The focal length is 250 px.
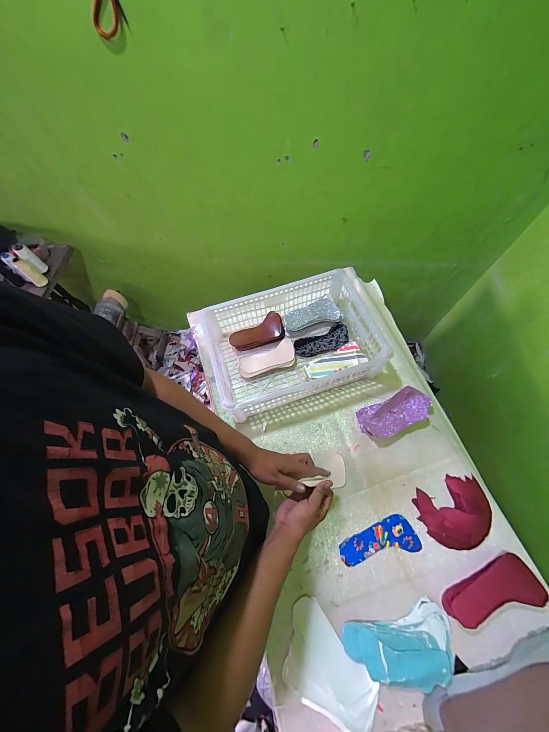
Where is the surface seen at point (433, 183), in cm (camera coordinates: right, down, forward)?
(47.7, -55.1, 77.7)

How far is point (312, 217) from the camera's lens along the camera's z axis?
92.0cm

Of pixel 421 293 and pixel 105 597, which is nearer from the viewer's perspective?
pixel 105 597

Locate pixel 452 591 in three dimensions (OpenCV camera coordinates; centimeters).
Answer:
(37.4, 47.4, 53.5)

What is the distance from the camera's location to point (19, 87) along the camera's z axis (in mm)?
676

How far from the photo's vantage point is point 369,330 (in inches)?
27.38

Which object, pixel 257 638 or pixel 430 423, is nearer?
pixel 257 638

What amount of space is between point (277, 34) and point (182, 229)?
605mm

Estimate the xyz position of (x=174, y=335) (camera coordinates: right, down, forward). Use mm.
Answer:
(-646, -197, 1646)

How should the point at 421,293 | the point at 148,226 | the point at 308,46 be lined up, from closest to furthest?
the point at 308,46, the point at 148,226, the point at 421,293

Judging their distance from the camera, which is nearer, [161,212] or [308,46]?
[308,46]

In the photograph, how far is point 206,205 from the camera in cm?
90.9

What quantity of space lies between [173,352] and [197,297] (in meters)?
0.416

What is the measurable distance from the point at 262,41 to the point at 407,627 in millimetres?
1322

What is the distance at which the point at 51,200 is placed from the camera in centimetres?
95.0

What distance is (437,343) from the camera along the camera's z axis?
139.6 centimetres

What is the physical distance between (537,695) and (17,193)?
191.4 centimetres

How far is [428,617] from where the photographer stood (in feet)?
1.685

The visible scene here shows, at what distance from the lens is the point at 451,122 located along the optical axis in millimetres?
646

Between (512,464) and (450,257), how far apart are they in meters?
0.778

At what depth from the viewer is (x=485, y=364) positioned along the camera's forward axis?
1.040m

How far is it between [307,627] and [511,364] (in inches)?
40.74

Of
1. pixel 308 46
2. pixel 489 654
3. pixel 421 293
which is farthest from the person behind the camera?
pixel 421 293
